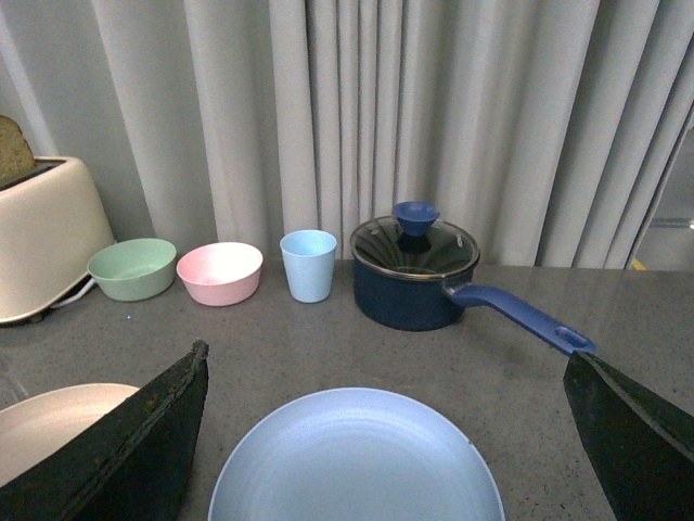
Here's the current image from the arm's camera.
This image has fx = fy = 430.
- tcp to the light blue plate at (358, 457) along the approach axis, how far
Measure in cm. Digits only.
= 17.5
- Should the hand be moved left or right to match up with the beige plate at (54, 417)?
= left
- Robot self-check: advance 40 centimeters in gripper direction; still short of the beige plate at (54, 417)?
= No.
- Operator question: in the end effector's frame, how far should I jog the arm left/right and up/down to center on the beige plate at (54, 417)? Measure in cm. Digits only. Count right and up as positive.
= [-28.5, -25.7]
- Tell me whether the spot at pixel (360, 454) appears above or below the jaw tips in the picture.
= Below.
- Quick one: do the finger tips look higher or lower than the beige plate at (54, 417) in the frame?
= Higher.
